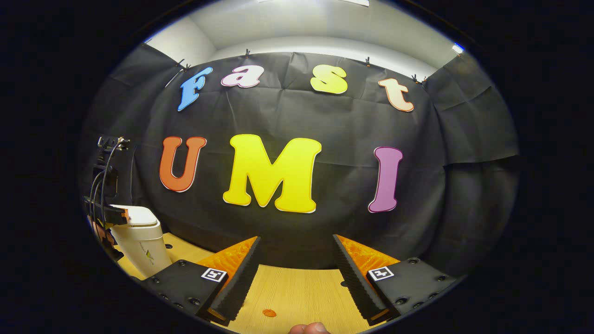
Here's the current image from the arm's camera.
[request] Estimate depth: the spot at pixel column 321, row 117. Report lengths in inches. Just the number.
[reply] 22.7
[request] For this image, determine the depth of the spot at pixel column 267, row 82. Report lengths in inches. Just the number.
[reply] 23.9
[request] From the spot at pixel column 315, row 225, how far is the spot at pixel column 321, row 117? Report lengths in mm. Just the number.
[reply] 485
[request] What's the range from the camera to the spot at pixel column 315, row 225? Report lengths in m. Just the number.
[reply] 0.503
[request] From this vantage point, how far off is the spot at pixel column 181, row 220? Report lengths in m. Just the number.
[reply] 0.498
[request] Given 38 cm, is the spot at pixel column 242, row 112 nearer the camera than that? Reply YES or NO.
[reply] NO.
